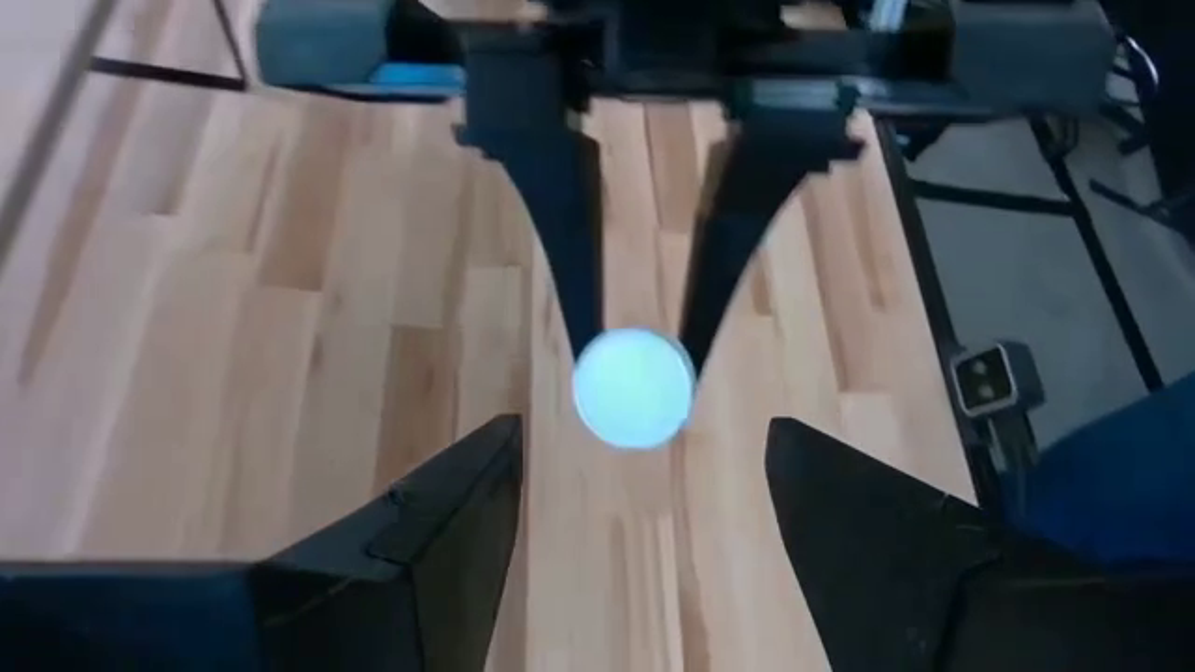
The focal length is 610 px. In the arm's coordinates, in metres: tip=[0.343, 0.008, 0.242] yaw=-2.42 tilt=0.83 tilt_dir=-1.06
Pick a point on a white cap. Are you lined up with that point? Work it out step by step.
White cap: pixel (635, 389)
Going straight down, the gripper lands at: (521, 575)
Error right in the image ≈ -0.001 m
Error up in the image ≈ 0.016 m
Image right, in the arm's axes = (cos(yaw), sin(yaw)) = (cos(-2.42), sin(-2.42)) = (-0.751, -0.661)
Image up, in the arm's axes = (-sin(yaw), cos(yaw)) = (0.661, -0.751)
Move = error right · image right + error up · image up = -0.001 · (-0.751, -0.661) + 0.016 · (0.661, -0.751) = (0.011, -0.011) m
Goal = tip + move = (0.343, 0.008) + (0.011, -0.011) = (0.354, -0.003) m
Distance to move = √(0.011² + (-0.011)²) = 0.016 m
Lined up (within 0.02 m)? 0.016 < 0.02, so yes
